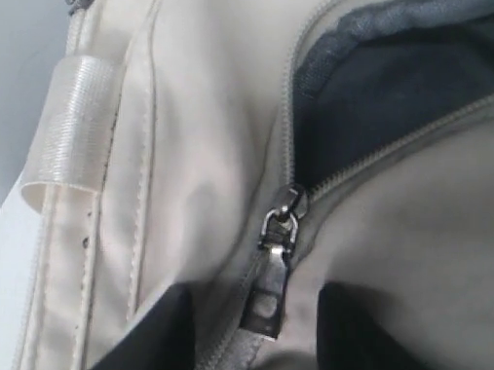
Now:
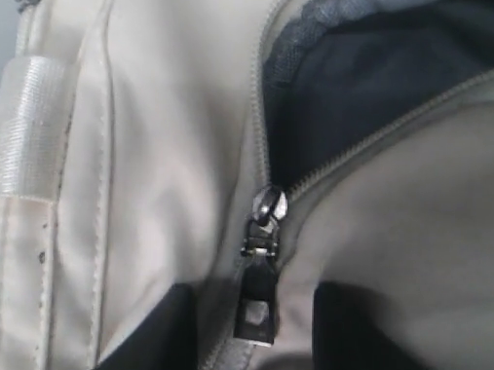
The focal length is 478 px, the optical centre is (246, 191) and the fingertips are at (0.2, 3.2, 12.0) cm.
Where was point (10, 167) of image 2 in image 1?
[60, 158]
